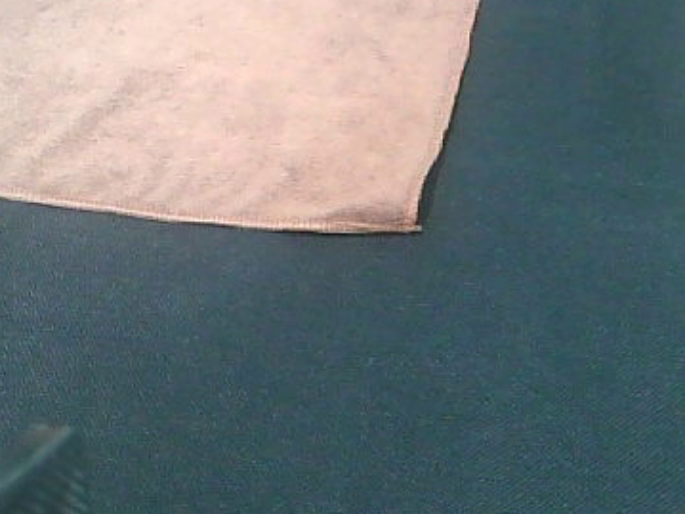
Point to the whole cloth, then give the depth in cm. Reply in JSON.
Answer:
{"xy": [174, 29], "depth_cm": 56.7}

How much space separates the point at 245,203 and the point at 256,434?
0.128 meters

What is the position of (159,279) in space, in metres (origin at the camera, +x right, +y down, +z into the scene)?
(-0.085, 0.011, 0.454)

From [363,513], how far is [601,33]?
321 millimetres

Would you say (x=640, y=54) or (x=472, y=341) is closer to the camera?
(x=472, y=341)

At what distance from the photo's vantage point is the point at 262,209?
47.8cm

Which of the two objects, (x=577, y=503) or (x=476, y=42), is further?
(x=476, y=42)

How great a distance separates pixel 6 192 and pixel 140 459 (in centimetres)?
17.3

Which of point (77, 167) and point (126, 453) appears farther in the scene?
point (77, 167)

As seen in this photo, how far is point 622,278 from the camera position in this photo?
1.445 feet

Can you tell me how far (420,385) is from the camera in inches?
16.18

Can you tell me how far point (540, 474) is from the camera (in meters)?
0.382

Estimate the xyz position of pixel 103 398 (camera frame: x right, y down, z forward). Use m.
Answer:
(-0.101, 0.060, 0.416)

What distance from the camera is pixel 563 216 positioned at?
46.5 centimetres

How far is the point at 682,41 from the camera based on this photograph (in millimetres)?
541

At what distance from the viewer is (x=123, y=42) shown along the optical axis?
0.560 metres

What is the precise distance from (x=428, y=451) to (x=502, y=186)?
0.500ft

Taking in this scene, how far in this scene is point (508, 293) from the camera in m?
0.439
